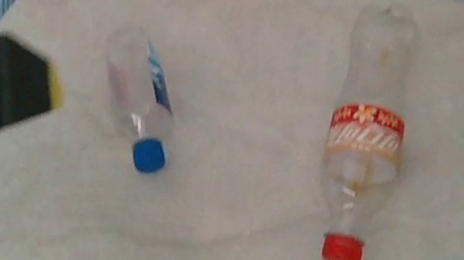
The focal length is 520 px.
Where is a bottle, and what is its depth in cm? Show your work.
Pixel: (360, 160)
Opposite edges: (328, 129), (401, 140)
Apparent size = √((401 - 328)² + (140 - 129)²) = 74 px
Physical size ≈ 5.9 cm
Depth = focal length · physical size / apparent size = 520 · 5.9 / 74 = 41.5 cm
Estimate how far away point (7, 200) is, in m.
0.560
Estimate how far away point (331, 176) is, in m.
0.437
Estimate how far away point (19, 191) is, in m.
0.562
